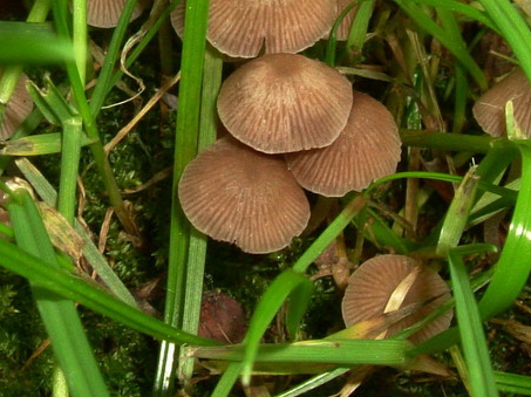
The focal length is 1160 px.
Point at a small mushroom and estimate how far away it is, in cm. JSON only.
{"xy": [243, 197], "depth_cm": 15.8}
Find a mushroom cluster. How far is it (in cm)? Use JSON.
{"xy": [279, 107], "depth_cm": 15.8}
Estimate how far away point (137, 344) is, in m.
0.17
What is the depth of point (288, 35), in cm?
16.3
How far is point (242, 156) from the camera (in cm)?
16.2
